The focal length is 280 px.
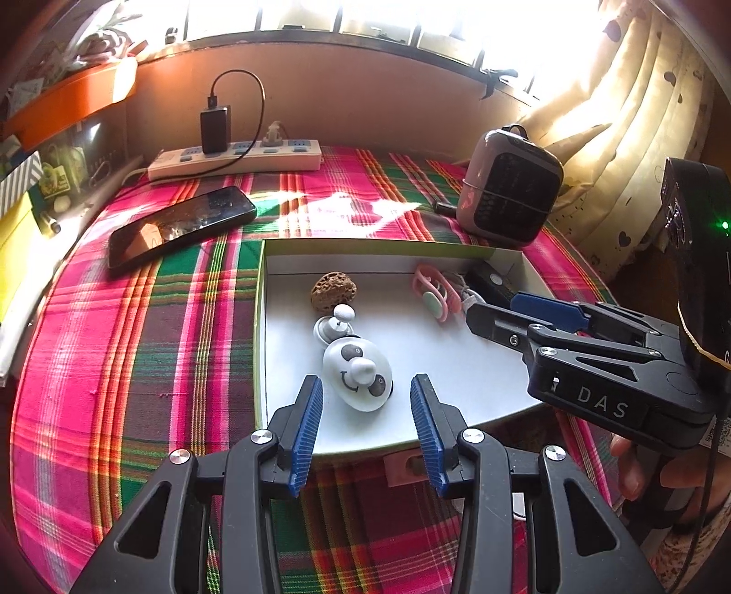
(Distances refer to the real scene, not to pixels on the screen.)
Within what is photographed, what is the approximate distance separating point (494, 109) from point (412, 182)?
0.29m

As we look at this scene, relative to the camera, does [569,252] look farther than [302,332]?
Yes

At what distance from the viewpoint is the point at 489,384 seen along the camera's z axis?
0.18 metres

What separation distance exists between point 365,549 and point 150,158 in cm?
64.7

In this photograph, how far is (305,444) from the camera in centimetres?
8.4

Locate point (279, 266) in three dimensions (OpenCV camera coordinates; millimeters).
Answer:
(-65, -33, 205)

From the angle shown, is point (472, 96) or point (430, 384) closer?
point (430, 384)

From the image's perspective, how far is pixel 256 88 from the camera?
34.6 centimetres

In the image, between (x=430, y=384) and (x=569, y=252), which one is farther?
(x=569, y=252)

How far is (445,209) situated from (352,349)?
0.841 ft

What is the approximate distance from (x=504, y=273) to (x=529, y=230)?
0.271ft

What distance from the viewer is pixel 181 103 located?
31.7 centimetres

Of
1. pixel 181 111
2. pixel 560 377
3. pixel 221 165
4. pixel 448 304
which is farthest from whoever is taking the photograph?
pixel 181 111

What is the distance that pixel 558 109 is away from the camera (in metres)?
0.35

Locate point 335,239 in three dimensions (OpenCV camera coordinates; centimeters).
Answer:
(-2.2, -5.2, 19.9)

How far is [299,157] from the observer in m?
0.33

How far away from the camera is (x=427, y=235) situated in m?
0.29

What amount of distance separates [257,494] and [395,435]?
0.356ft

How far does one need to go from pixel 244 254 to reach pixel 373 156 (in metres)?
0.33

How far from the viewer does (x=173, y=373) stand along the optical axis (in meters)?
0.15

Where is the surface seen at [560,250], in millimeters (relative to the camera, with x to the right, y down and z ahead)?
(314, -97, 367)

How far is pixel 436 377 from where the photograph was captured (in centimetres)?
18.1

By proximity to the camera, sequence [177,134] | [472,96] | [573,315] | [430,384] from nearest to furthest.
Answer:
[430,384] < [573,315] < [177,134] < [472,96]
